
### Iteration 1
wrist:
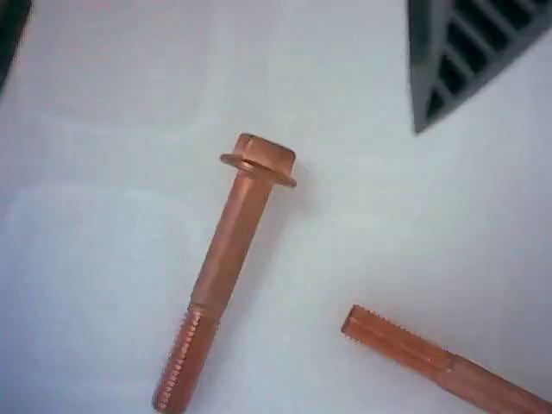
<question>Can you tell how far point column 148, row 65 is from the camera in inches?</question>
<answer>8.3</answer>
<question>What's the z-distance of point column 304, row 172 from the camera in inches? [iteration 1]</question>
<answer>8.3</answer>

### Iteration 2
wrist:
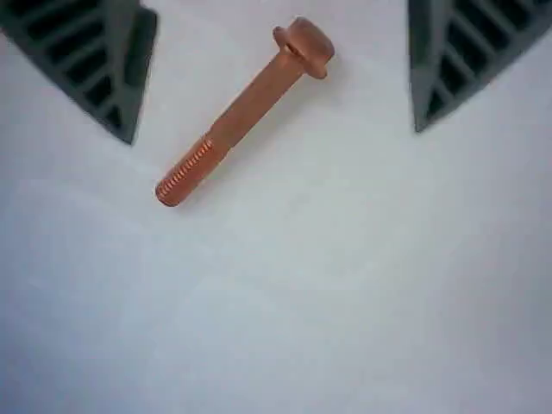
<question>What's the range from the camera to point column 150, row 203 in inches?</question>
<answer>9.8</answer>

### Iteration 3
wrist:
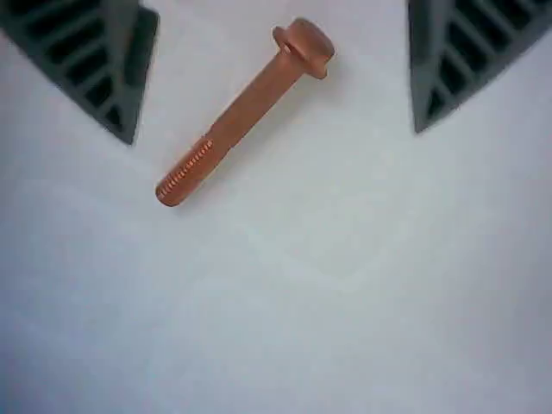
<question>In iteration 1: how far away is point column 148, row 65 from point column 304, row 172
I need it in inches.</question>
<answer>4.0</answer>
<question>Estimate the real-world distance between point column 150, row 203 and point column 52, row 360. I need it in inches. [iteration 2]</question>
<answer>4.2</answer>
